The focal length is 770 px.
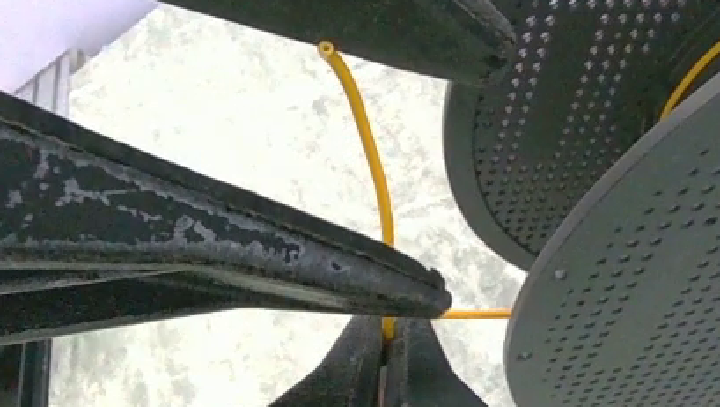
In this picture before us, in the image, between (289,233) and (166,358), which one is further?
(166,358)

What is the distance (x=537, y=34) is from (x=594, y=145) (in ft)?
0.134

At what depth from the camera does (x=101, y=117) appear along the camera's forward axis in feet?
2.146

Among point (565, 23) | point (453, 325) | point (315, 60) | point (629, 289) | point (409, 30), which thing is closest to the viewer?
point (409, 30)

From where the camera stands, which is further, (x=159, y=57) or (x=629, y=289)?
(x=159, y=57)

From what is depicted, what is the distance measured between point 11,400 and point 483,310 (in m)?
0.341

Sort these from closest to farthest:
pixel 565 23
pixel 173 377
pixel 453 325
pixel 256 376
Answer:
pixel 565 23 → pixel 453 325 → pixel 256 376 → pixel 173 377

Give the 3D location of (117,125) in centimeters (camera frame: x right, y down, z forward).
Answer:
(-19.3, -6.1, 63.3)

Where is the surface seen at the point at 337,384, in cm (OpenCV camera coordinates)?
(-0.3, 2.4, 10.0)

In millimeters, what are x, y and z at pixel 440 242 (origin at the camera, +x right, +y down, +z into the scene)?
(41, 20, 380)

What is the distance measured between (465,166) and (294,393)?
11.2cm

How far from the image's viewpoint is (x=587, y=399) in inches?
7.09

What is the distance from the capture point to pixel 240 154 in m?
0.514

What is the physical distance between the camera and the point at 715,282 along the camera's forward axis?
0.485 ft

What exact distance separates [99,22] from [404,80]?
0.390 m

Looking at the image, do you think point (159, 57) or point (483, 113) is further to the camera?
point (159, 57)

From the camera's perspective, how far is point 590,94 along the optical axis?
18.9 centimetres

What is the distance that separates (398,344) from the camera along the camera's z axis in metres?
0.117

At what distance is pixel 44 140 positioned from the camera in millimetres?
71

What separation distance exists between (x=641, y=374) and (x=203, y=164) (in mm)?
406

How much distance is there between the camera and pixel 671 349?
167mm

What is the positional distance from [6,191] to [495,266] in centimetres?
30.4

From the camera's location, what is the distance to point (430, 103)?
433 millimetres
